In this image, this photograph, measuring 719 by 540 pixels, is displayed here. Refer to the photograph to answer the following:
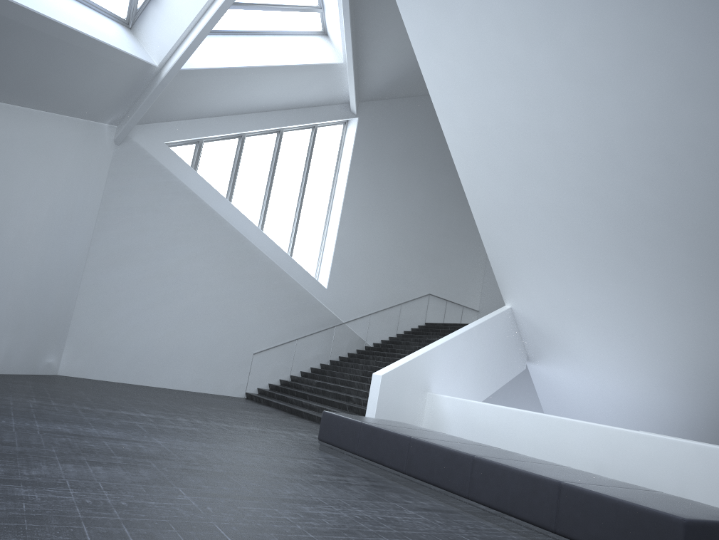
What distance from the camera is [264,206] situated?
19.0 meters

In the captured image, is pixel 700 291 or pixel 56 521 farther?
pixel 700 291

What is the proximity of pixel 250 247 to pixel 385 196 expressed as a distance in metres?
6.00

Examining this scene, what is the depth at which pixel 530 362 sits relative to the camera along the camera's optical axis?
1835 centimetres

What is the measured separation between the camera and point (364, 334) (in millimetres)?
21419

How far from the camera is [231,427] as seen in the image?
10.1 meters

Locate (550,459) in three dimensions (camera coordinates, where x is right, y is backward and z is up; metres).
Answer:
(3.14, -10.38, -3.12)

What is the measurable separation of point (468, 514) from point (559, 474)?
0.99m

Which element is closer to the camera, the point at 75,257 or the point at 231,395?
the point at 75,257

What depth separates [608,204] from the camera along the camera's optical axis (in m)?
11.2

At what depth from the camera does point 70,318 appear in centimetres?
1449

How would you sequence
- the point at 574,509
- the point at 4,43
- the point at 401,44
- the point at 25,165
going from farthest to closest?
the point at 401,44
the point at 25,165
the point at 4,43
the point at 574,509

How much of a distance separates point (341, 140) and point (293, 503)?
17166 millimetres

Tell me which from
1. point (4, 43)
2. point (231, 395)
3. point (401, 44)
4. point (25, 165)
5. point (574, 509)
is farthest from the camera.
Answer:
point (401, 44)

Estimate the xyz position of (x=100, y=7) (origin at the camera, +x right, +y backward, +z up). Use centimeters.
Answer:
(-509, -1241, 516)

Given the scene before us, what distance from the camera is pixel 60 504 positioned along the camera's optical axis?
4114mm

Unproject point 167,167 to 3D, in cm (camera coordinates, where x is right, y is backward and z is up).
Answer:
(-492, -1619, 262)

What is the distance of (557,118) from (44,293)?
10.7 meters

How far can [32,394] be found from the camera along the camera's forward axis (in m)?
9.82

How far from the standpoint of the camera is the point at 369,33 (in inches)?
682

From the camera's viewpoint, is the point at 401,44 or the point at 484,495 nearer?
the point at 484,495

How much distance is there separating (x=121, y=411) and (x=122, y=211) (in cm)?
705

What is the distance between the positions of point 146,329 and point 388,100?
1168 cm
